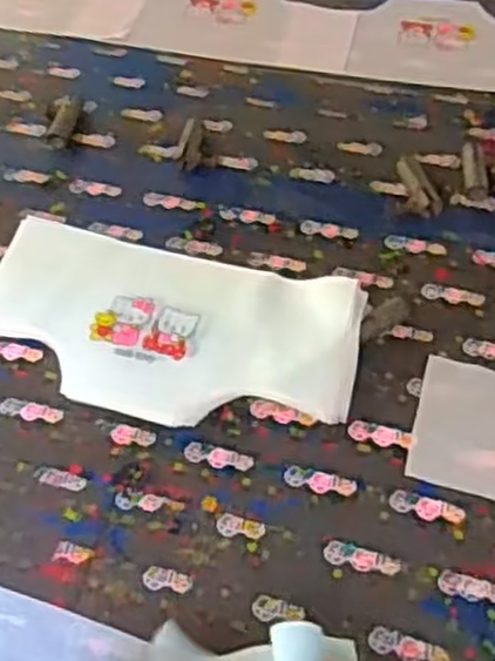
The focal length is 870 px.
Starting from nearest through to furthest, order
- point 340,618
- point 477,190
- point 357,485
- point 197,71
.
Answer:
point 340,618, point 357,485, point 477,190, point 197,71

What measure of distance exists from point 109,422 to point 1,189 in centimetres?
30.1

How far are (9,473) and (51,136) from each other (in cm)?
39.5

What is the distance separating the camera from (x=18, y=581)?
1.947 feet

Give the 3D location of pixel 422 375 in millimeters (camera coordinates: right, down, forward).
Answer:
(139, 35, 710)

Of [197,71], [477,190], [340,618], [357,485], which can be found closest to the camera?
[340,618]

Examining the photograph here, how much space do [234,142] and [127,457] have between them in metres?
0.370

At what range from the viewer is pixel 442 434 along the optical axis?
677mm

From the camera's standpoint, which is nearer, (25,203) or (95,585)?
(95,585)

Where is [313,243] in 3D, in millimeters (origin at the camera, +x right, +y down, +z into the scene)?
(60, -80, 801)

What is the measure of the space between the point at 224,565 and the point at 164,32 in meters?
0.648

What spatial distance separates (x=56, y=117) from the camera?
0.895 m

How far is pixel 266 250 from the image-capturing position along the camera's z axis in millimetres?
795

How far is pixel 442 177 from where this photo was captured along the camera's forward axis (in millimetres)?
842

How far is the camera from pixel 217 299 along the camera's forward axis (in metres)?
0.719

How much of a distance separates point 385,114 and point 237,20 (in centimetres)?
23.0

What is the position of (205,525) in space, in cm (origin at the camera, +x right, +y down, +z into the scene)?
(-3.0, 13.8, 62.5)

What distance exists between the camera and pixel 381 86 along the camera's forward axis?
3.113ft

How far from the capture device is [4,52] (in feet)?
3.252

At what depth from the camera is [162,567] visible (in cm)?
60.5

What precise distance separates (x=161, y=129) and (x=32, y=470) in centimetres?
41.5

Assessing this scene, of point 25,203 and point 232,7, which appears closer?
point 25,203

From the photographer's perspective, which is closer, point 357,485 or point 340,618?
point 340,618
